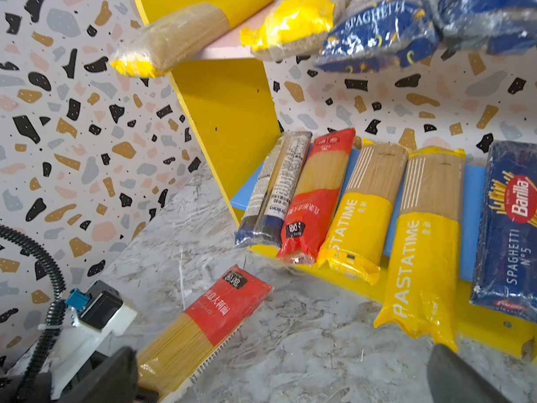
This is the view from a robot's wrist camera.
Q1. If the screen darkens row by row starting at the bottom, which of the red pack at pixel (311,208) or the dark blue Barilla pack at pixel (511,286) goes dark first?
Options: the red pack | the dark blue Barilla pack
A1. the dark blue Barilla pack

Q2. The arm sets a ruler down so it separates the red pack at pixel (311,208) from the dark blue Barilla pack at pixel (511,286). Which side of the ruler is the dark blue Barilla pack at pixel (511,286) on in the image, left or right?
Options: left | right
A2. right

